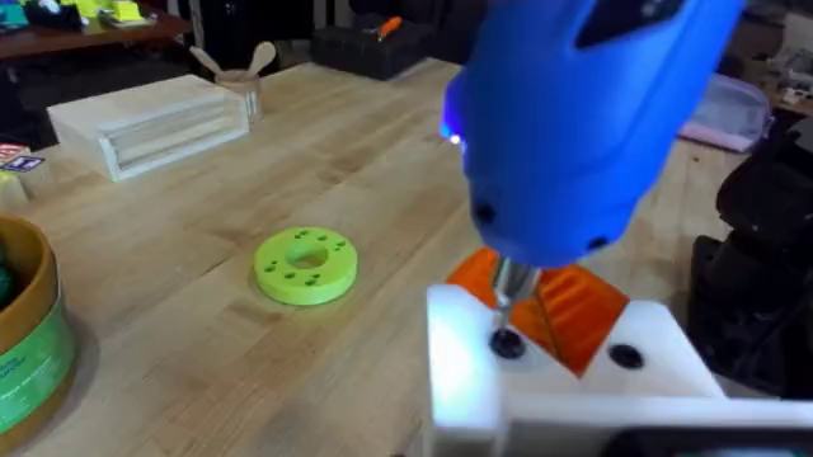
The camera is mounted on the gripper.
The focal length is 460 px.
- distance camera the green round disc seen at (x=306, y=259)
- It's about 16.6 inches away.
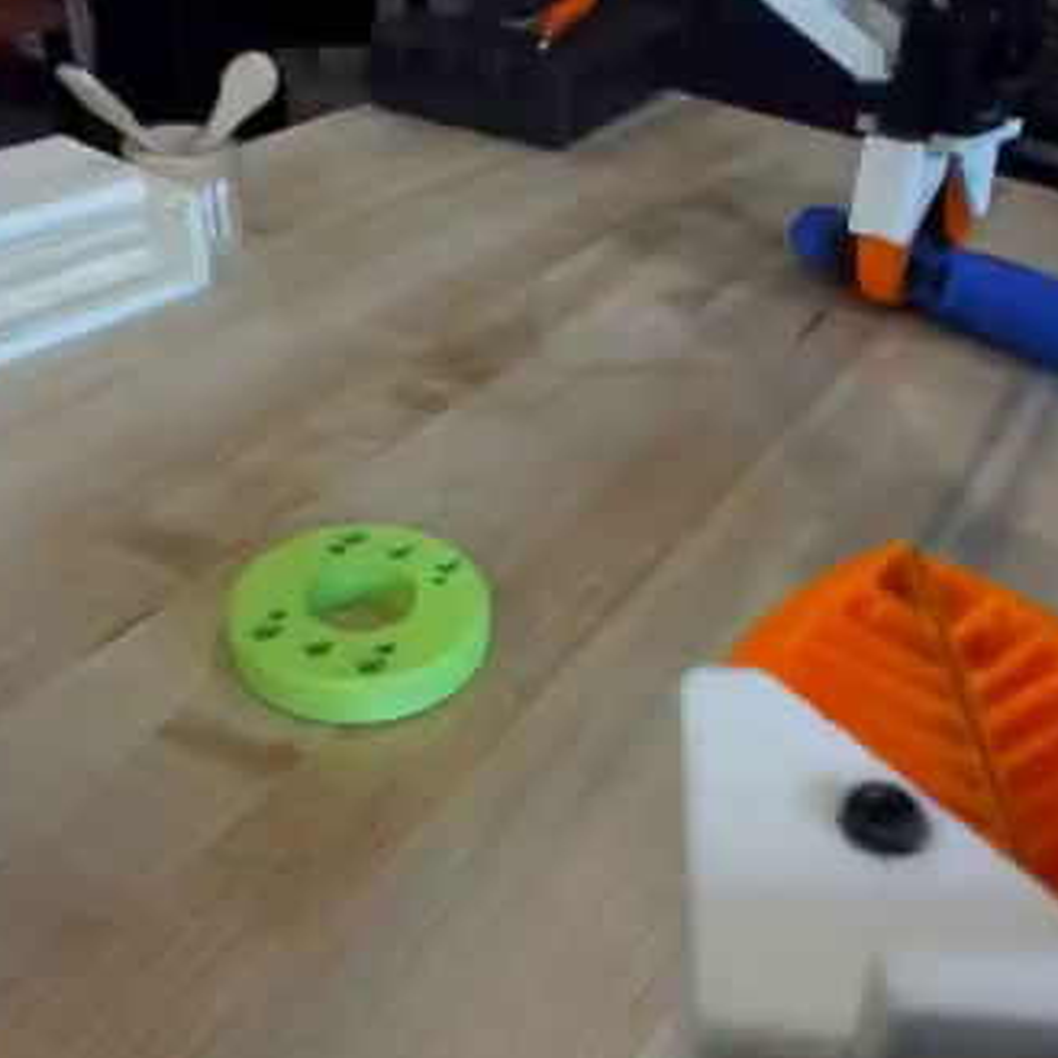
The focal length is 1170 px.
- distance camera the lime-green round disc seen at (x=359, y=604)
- It's about 16.5 inches away.
